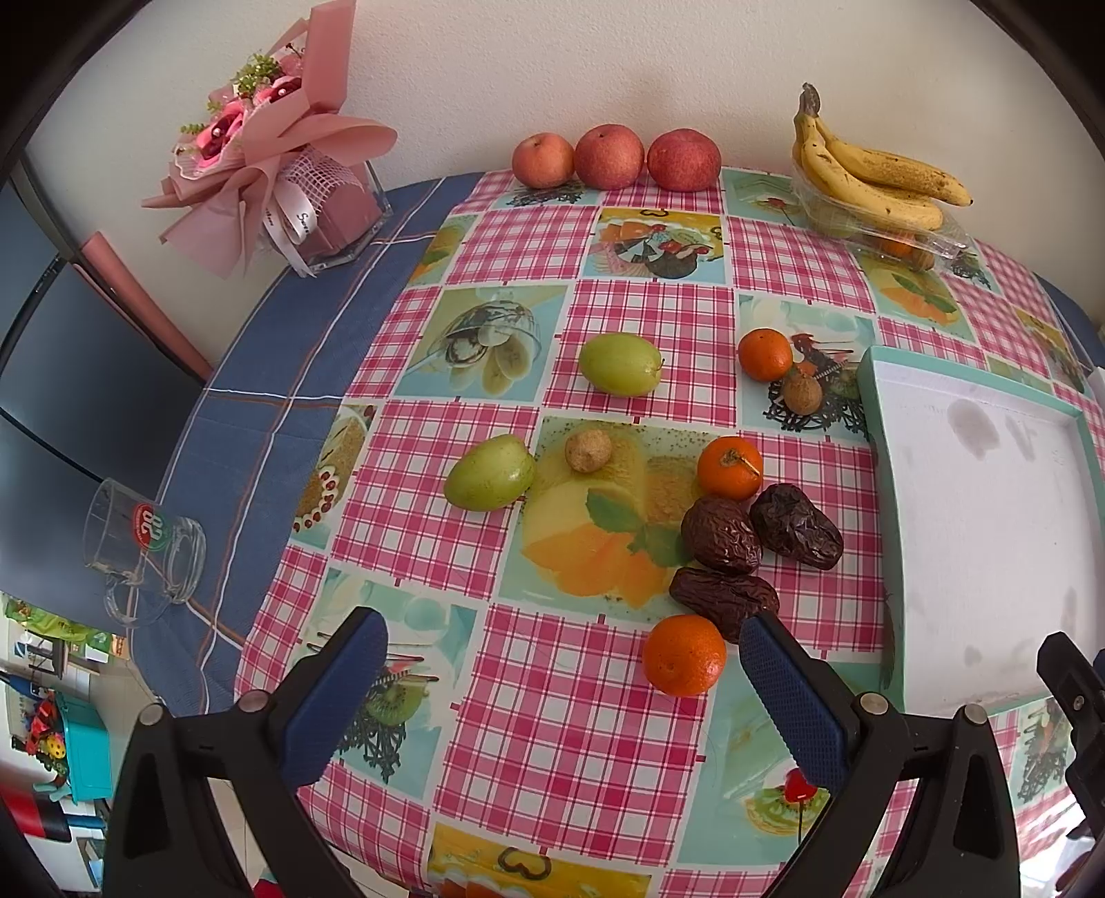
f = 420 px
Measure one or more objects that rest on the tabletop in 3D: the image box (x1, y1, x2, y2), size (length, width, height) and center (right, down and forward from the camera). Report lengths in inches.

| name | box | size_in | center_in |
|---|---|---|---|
| dried brown date | [749, 484, 843, 570] | [2.2, 1.3, 1.2] | [4.9, 1.7, 7.4] |

